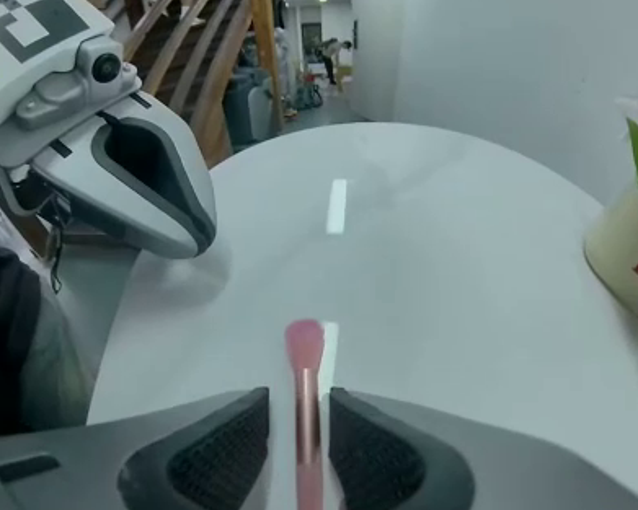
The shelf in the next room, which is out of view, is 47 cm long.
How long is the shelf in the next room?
The shelf in the next room is 47 cm long.
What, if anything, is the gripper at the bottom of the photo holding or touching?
It has a pink makeup brush between its two dark fingers.
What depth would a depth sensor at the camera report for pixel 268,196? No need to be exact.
about 228 mm
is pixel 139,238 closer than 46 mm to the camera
no
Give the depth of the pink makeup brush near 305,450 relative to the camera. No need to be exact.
about 88 mm
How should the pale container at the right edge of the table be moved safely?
Keep it upright and grip it gently.
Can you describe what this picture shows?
A gripper with dark textured fingers is over a white table with a rounded edge, with another robotic device at the left, a pale pot at the right, and wooden stair railings and a person in the background.
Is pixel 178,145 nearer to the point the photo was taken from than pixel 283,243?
yes
